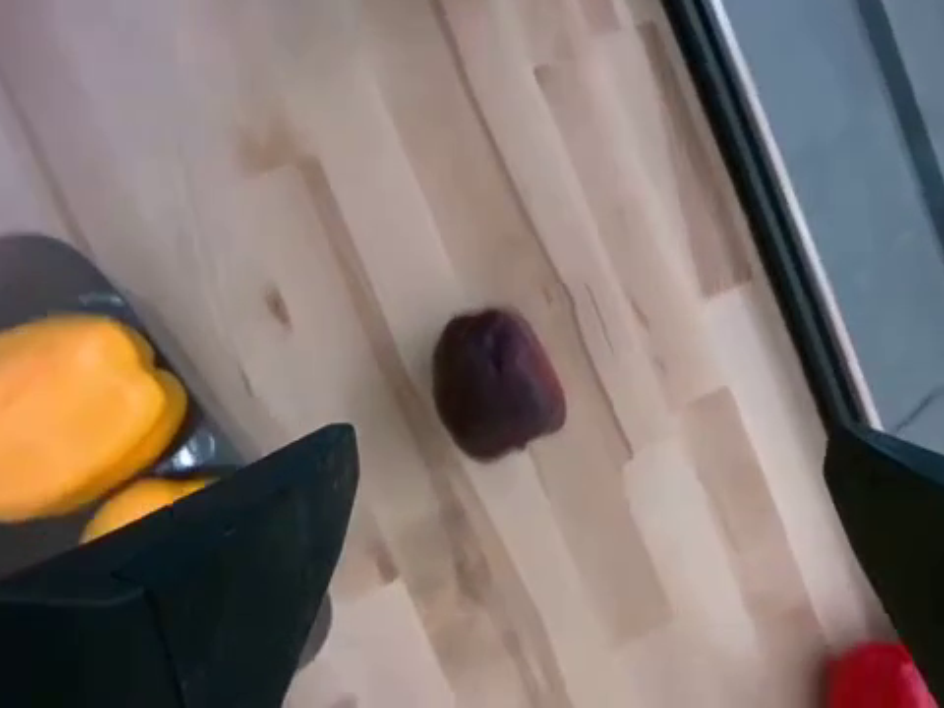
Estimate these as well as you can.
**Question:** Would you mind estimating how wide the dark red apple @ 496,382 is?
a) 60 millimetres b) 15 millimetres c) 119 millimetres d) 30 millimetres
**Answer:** a

